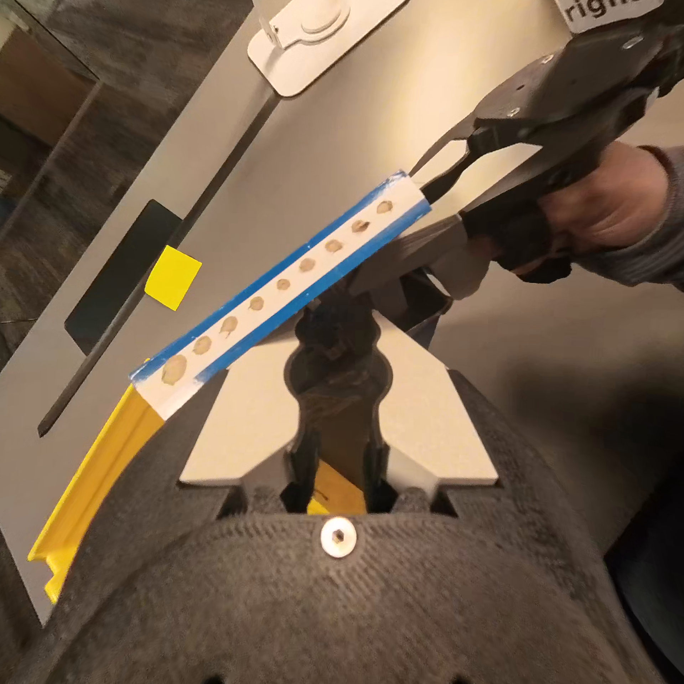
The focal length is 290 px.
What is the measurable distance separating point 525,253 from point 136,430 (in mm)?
355

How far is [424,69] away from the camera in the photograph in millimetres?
354

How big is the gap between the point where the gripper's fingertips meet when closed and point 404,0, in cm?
49.9

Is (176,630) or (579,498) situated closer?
(176,630)

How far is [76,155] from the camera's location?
1825 millimetres

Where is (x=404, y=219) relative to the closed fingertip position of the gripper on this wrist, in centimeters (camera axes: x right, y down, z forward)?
(2.3, -3.0, -4.6)

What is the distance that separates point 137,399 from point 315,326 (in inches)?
9.12

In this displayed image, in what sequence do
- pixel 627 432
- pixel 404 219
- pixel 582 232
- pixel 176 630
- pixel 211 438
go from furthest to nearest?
pixel 627 432, pixel 582 232, pixel 404 219, pixel 211 438, pixel 176 630

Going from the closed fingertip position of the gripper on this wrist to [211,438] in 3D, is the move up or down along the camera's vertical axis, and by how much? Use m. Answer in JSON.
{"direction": "down", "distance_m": 0.039}

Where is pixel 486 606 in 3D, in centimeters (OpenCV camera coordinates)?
(2.1, 3.9, 4.3)

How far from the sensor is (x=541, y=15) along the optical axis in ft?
1.051

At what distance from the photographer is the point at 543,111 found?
12.5 centimetres

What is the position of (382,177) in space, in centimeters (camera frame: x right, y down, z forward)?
(4.9, -19.7, 34.4)

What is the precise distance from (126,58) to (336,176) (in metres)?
2.595

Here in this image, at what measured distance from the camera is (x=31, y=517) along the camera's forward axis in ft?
1.344

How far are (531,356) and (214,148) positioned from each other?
516 millimetres

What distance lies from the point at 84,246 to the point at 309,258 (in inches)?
84.52

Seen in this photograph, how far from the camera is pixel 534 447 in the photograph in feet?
0.814

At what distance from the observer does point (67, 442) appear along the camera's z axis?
417mm

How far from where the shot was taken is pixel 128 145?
1.661 meters

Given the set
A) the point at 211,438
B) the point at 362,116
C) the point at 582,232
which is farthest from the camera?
the point at 362,116

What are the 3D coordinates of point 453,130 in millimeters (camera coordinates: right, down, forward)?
(66, -125, 170)

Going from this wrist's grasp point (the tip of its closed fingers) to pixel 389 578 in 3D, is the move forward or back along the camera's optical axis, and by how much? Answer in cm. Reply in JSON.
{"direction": "back", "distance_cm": 10.7}

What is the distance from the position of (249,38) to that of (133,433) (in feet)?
2.020

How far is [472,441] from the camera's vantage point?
7.2 cm

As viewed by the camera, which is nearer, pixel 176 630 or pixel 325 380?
pixel 176 630

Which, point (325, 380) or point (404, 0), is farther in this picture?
point (404, 0)
